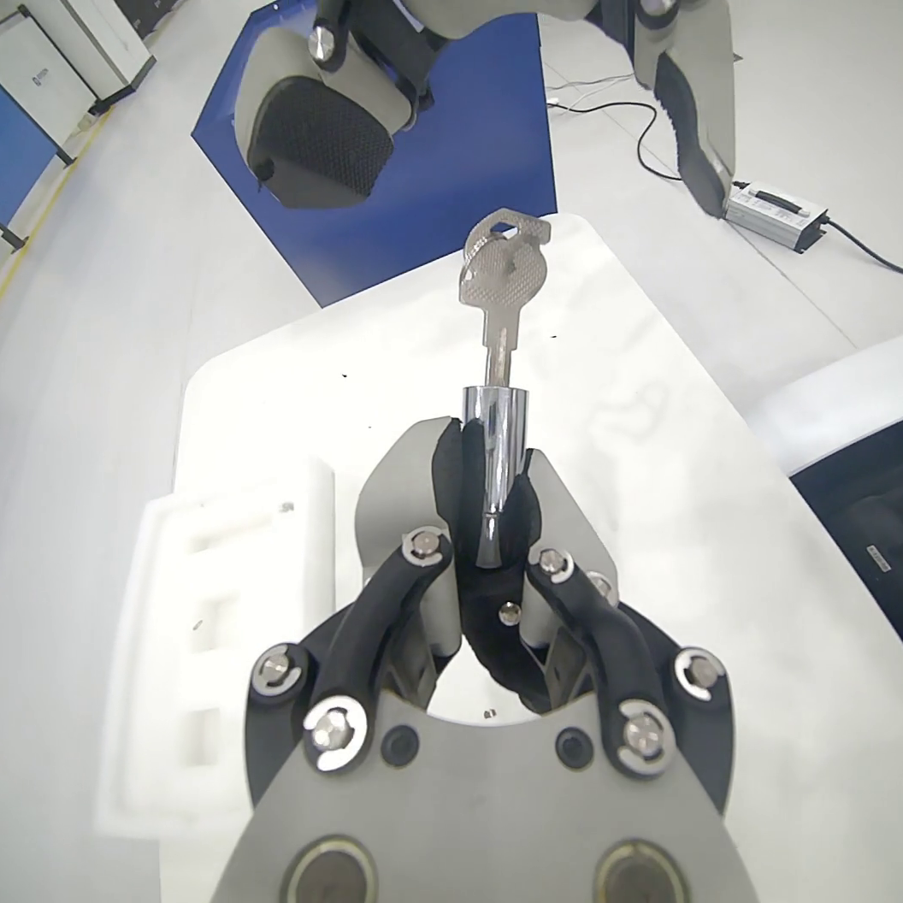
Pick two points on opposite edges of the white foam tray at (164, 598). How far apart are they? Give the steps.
Physical size ≈ 29.0 cm
Edge pixels: (181, 841), (252, 485)
Apparent size = √((252 − 181)² + (841 − 485)²) = 363 px
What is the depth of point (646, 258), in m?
1.304
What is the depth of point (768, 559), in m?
0.303
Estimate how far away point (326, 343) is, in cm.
53.6
